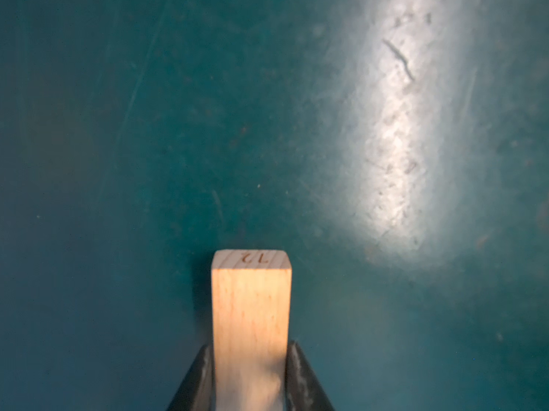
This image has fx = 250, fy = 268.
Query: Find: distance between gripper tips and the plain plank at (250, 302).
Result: 1.2 inches.
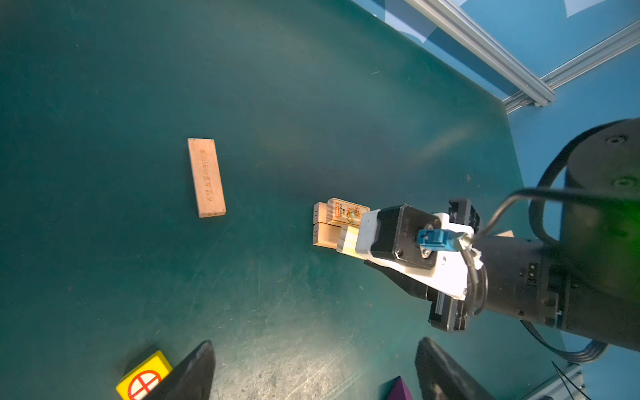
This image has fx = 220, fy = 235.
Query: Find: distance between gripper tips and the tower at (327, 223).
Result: 7.7 inches.
